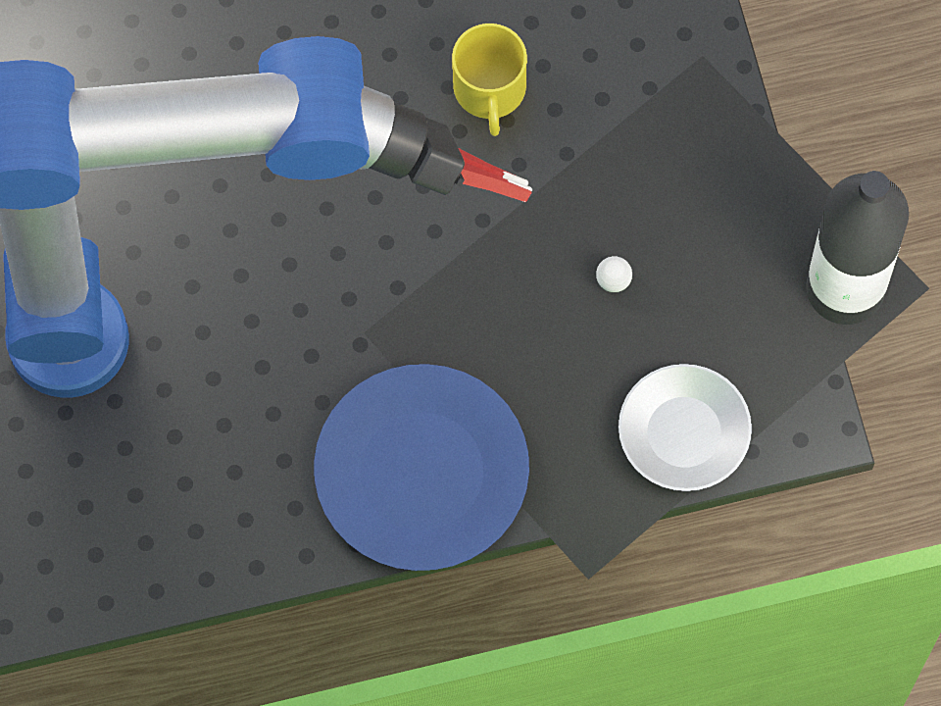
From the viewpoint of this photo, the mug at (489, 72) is 3.83m away.
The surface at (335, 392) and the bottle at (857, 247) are 0.61m apart.
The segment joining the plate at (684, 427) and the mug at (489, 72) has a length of 0.47m.
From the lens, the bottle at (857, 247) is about 3.51m away.
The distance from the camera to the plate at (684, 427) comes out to 3.69m.
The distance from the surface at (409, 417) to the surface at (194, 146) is 0.57m.
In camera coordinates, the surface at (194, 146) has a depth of 3.23m.
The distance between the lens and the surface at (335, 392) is 3.71m.
